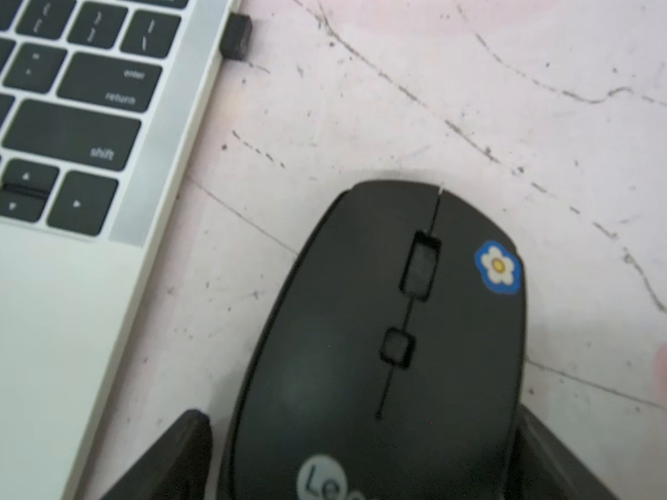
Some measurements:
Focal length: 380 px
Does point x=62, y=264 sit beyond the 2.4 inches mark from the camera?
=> Yes
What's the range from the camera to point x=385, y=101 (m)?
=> 0.120 metres
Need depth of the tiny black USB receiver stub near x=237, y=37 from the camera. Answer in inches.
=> 4.7 inches
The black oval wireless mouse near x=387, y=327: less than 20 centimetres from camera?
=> Yes
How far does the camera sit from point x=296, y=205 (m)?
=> 0.115 metres
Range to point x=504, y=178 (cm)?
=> 11.3 centimetres
